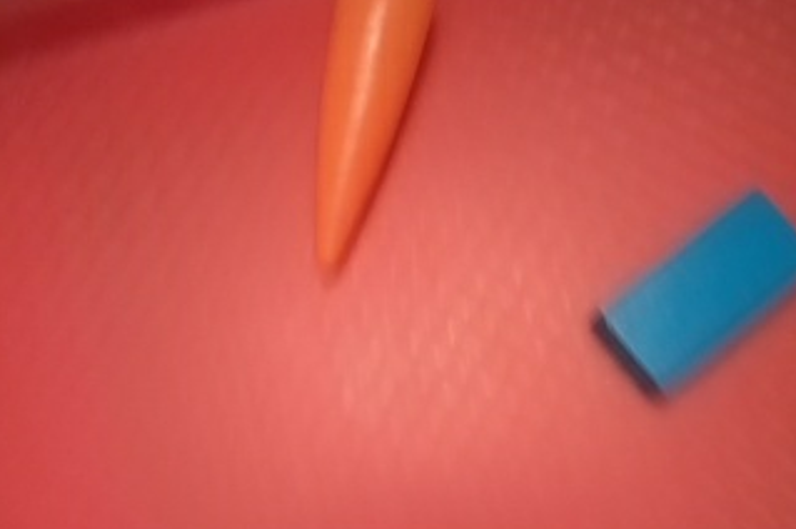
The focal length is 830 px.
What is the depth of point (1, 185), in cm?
27.1
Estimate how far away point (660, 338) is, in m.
0.245
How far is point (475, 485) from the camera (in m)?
0.251
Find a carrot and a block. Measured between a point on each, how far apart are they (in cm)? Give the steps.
Carrot: pixel (368, 76), depth ≈ 25.5 cm
Block: pixel (707, 290), depth ≈ 24.6 cm
Offset across the image ≈ 12.3 cm
Depth offset = 25.5 - 24.6 = 0.9 cm
Total distance = sqrt(offset across the image^2 + depth offset^2) = sqrt(12.3^2 + 0.9^2) = 12.3 cm
